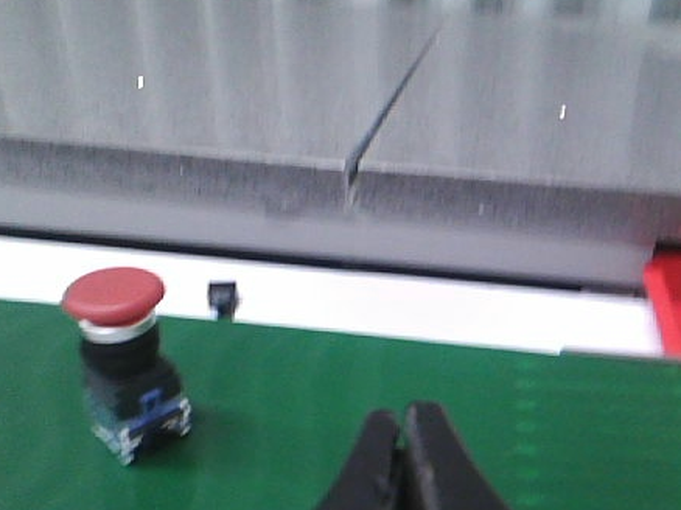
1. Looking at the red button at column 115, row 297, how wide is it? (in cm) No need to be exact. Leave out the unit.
4
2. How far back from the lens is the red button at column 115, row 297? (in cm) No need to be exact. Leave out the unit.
30
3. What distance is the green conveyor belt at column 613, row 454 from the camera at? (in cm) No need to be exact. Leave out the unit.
33
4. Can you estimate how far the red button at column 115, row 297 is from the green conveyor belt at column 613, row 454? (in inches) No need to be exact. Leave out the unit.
8
